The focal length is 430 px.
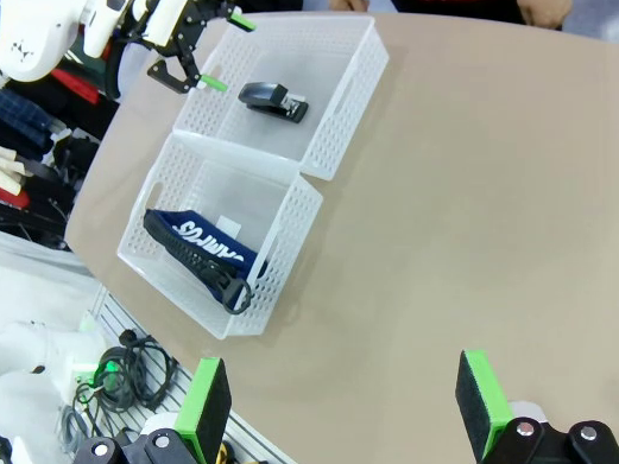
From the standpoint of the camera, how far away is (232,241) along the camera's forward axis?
23.24 inches

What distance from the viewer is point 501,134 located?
0.434 meters

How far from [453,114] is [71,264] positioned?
1.807m

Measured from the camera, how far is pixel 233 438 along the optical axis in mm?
676

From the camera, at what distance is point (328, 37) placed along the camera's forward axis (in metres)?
0.572

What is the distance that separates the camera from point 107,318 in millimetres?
984

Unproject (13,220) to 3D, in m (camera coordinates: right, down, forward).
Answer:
(-1.756, -0.080, 2.140)

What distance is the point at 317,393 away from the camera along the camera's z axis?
468 mm

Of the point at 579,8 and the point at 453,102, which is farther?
the point at 579,8

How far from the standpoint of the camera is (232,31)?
661 millimetres

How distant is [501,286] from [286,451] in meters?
0.309

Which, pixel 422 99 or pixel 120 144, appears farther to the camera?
pixel 120 144

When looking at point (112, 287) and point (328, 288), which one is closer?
point (328, 288)

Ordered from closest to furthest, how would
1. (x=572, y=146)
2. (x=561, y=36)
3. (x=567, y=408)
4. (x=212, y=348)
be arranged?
1. (x=567, y=408)
2. (x=572, y=146)
3. (x=561, y=36)
4. (x=212, y=348)

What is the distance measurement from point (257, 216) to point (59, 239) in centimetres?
276.2

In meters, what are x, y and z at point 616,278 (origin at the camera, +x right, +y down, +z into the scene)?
(0.284, 0.042, 0.328)

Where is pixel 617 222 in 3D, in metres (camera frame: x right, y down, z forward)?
(0.294, -0.011, 0.340)

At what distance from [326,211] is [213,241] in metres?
0.170

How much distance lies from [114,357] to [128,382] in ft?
0.246

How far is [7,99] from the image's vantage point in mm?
1501

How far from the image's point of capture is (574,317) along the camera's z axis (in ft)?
1.121

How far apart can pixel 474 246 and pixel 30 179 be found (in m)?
2.548

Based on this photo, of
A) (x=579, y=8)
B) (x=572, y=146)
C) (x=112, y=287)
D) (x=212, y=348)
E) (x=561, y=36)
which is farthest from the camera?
(x=579, y=8)
